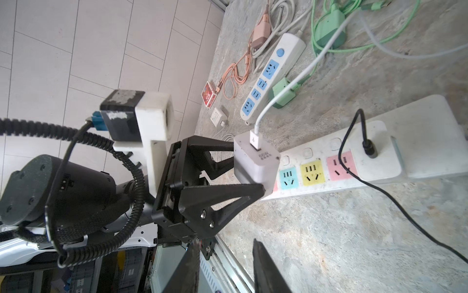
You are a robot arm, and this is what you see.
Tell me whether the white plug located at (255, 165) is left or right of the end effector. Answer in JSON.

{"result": "right"}

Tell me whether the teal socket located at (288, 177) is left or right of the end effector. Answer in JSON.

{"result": "right"}

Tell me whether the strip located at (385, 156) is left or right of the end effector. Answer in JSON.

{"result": "right"}

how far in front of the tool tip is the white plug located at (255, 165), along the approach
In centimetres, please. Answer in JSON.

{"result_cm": 7.3}

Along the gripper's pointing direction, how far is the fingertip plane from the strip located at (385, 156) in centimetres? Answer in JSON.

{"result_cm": 7.8}

